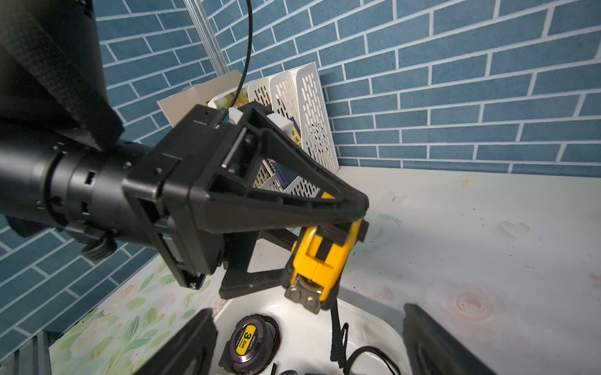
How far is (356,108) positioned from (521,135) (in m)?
0.337

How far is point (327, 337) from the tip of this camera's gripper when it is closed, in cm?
24.3

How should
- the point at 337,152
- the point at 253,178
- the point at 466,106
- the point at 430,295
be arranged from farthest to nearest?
the point at 337,152 > the point at 466,106 > the point at 430,295 > the point at 253,178

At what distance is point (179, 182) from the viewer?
0.274ft

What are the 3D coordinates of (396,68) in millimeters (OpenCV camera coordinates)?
(199, -254, 456)

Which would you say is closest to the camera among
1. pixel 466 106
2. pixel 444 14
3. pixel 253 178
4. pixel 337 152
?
pixel 253 178

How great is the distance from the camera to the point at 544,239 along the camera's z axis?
31.2cm

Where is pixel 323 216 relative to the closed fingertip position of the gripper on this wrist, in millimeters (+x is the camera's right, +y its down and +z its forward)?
(10, -40, 12)

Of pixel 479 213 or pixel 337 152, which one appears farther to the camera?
pixel 337 152

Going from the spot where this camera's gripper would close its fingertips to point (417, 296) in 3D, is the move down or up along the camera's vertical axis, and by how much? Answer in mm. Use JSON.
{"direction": "down", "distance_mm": 86}

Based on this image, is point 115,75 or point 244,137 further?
point 115,75

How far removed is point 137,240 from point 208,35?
75.6cm

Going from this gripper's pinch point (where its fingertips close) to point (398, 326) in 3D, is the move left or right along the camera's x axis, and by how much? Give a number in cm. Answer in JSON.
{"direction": "right", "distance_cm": 12.5}

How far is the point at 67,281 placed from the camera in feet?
1.608

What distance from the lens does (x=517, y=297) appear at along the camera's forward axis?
0.267 meters

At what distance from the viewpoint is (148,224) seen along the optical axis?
96mm

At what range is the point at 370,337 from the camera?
10.17 inches

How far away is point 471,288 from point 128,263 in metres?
0.769

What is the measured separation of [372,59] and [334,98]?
5.09 inches

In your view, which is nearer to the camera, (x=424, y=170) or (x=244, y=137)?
(x=244, y=137)

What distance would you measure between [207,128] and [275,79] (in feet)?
1.462

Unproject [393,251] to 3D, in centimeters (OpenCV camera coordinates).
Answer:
(15.8, 9.3, 37.3)

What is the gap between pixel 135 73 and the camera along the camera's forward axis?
553 mm

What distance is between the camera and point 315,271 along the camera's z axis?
0.123m

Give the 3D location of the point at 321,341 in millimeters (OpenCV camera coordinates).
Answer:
(25, 190, 292)

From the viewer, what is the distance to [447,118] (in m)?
0.457

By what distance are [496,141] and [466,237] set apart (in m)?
0.227
